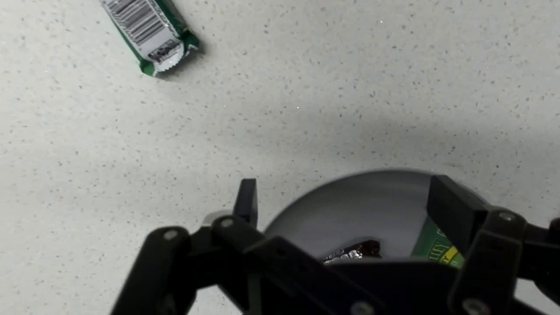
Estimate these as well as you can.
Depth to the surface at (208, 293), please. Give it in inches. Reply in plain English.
About 13.3 inches from the camera.

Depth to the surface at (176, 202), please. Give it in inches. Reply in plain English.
About 11.8 inches from the camera.

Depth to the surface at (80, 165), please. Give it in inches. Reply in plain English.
About 11.3 inches from the camera.

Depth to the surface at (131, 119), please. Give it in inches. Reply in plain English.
About 10.7 inches from the camera.

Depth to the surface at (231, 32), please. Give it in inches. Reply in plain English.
About 9.7 inches from the camera.

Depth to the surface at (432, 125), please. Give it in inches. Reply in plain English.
About 10.7 inches from the camera.

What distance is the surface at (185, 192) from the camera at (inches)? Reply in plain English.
Depth: 11.6 inches.

